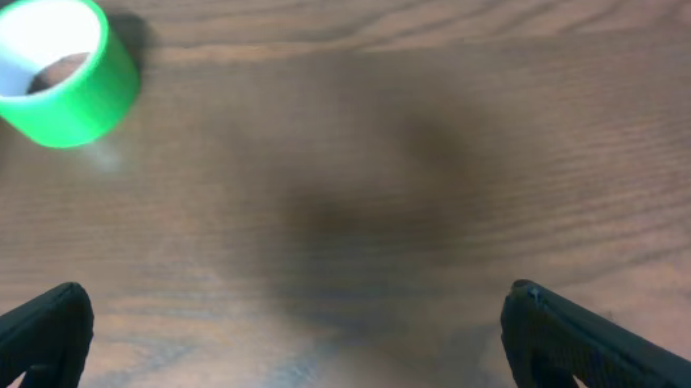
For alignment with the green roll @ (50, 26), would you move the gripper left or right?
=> left
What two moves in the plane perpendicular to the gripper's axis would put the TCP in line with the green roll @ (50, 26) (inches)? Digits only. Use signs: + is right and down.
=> [-6.5, -1.4]
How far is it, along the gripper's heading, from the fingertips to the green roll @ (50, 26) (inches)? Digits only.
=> 8.9
